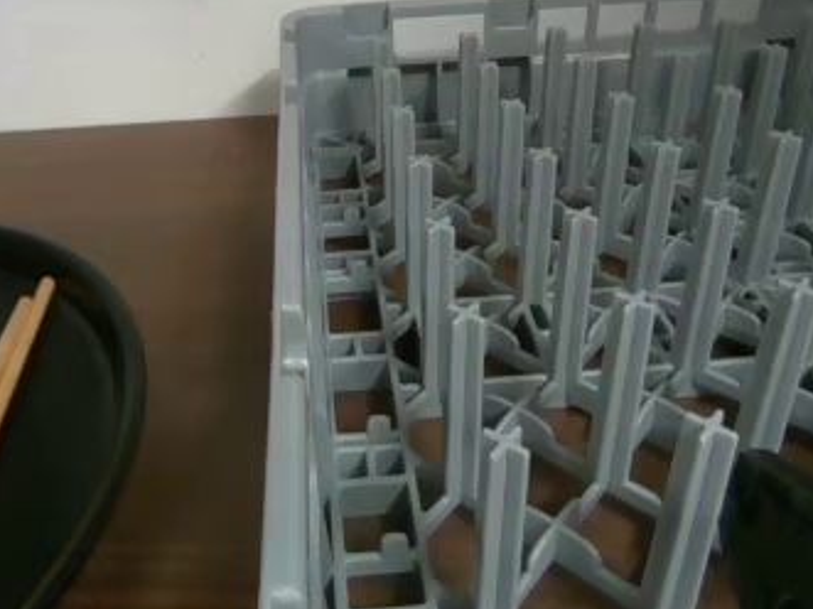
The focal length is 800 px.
Operator: Test item: indicate whether the shallow black tray at pixel (65, 450) is located left or right of the gripper.
Robot: Left.
Operator: How far ahead of the fingertips is the shallow black tray at pixel (65, 450), measured along the gripper's pointing direction?
Robot: Approximately 179 millimeters.
